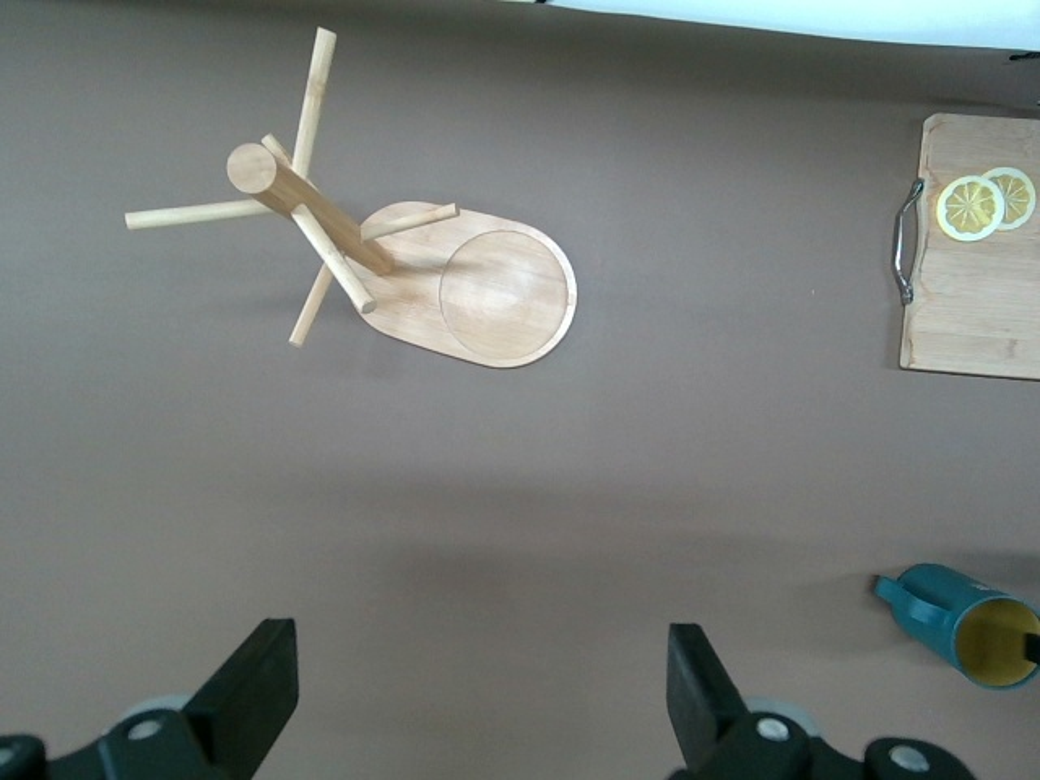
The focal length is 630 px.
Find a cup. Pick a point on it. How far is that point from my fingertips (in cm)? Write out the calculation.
Where the fingertips would meet: pixel (485, 635), depth ≈ 16.4 cm
Cup: pixel (972, 624), depth ≈ 57.3 cm
Ahead = object depth - fingertip depth = 57.3 - 16.4 = 40.9 cm
Right of the fingertips ≈ 42.1 cm
Down from the fingertips ≈ 14.7 cm
Straight-line distance = sqrt(ahead^2 + right^2 + down^2) = sqrt(40.9^2 + 42.1^2 + 14.7^2) = 60.5 cm
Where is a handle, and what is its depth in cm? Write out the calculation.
Position in the image: (889, 592)
Edges: (875, 583), (941, 622)
Apparent size = sqrt((941 - 875)^2 + (622 - 583)^2) = 77 px
Real size ≈ 6.7 cm
Distance = focal length * real size / apparent size = 630 * 6.7 / 77 = 54.8 cm
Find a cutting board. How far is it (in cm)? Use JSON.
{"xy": [972, 316], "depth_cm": 58.3}
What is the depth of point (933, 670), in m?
0.619
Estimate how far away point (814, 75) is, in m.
0.586
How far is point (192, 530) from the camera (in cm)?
60.1
